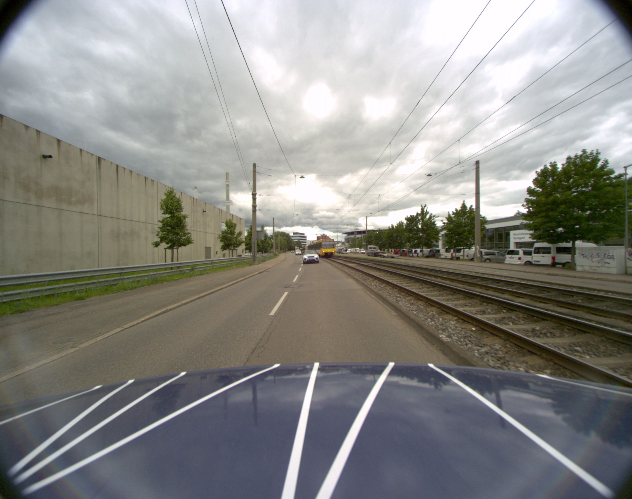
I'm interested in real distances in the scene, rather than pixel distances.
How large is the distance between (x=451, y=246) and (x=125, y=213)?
3414 centimetres

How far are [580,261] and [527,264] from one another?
15.9 ft

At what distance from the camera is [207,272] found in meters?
15.7

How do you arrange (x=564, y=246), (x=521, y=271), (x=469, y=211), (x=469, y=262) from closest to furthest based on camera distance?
(x=521, y=271) < (x=564, y=246) < (x=469, y=262) < (x=469, y=211)

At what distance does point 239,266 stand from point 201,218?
378 inches

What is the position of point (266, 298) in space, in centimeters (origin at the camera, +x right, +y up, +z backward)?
(-186, -171, -815)

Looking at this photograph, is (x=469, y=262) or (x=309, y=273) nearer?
(x=309, y=273)

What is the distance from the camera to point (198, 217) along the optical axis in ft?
82.6

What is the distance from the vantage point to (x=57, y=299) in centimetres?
727

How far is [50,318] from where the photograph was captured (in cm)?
569

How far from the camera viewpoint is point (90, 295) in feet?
25.9

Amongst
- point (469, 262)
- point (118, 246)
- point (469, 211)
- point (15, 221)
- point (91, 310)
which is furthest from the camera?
point (469, 211)

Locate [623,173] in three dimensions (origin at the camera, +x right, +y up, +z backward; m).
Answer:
(19.93, 5.09, -14.44)

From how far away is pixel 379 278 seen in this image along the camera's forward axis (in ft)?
36.0

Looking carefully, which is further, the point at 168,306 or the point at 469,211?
the point at 469,211

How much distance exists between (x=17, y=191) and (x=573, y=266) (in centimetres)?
3381

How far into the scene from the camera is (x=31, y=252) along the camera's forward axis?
1042 centimetres

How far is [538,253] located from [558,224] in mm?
5870

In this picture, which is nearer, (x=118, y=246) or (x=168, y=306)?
(x=168, y=306)

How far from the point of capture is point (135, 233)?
1646 centimetres

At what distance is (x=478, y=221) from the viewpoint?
78.4 feet

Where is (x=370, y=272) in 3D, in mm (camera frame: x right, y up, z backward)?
(3584, -1387, -14803)

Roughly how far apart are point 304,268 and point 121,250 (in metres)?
13.4
